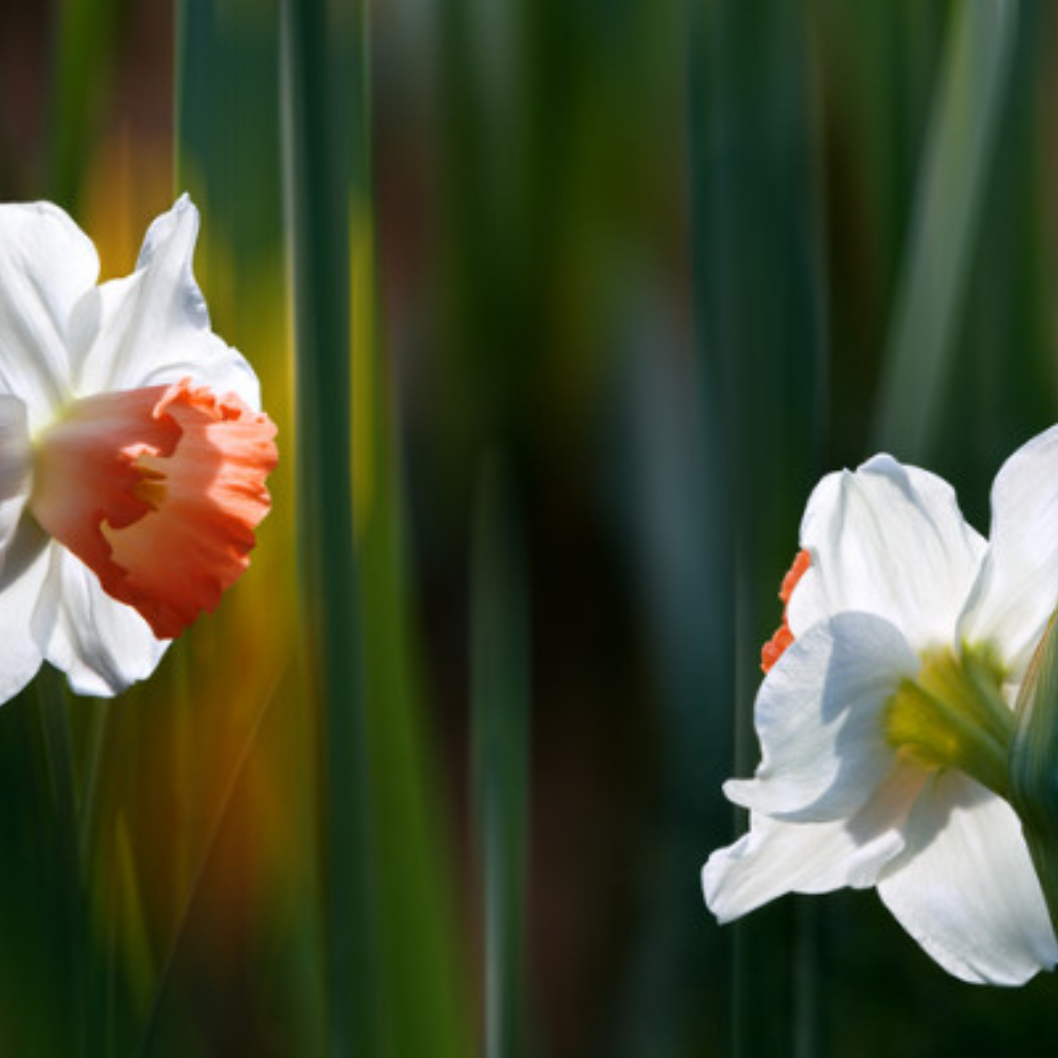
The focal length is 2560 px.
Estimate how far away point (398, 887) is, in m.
0.514
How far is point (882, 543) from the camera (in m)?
0.360
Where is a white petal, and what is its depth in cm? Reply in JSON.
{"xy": [1054, 535], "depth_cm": 35.8}
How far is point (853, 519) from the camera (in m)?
0.358
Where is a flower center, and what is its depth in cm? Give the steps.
Pixel: (157, 493)
Endpoints: (78, 400), (231, 583)
Apparent span = √((231 − 78)² + (583 − 400)²) = 239 px
Physical span ≈ 3.6 cm
Distance = focal length × physical span / apparent span = 2560 × 3.6 / 239 = 38.6 cm
